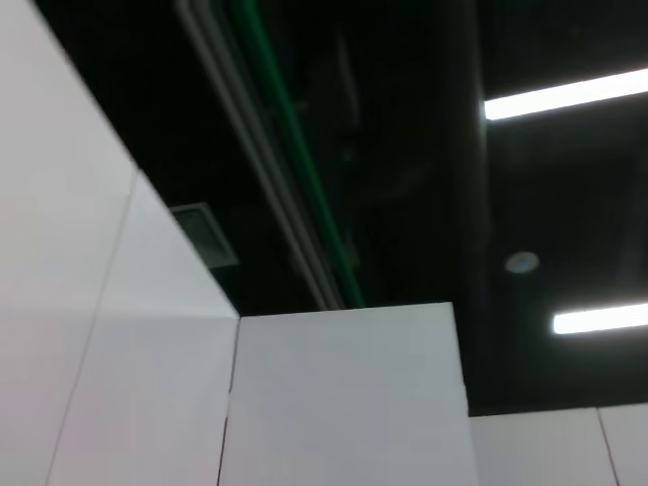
Question: How far is the spot at (255, 440) from where the picture was taken?
[a] 0.9 metres
[b] 0.5 metres
[c] 1.3 metres
[d] 0.7 metres
Answer: [a]

Question: How far is the spot at (458, 197) from where the picture was taken?
[a] 1.0 metres
[b] 3.2 metres
[c] 0.5 metres
[d] 1.7 metres
Answer: [b]

Question: How far is the spot at (489, 361) from where the picture was taken?
[a] 2.9 metres
[b] 1.9 metres
[c] 4.4 metres
Answer: [c]

Question: How far is the spot at (450, 331) from where the picture was taken?
[a] 1.5 metres
[b] 1.0 metres
Answer: [b]

Question: How far is the spot at (251, 63) from where the picture was taken?
[a] 0.3 metres
[b] 0.6 metres
[c] 1.2 metres
[d] 2.5 metres
Answer: [d]

Question: How far is the spot at (535, 354) from where the picture was taken?
[a] 7.3 metres
[b] 12.2 metres
[c] 20.6 metres
[d] 4.3 metres
Answer: [d]

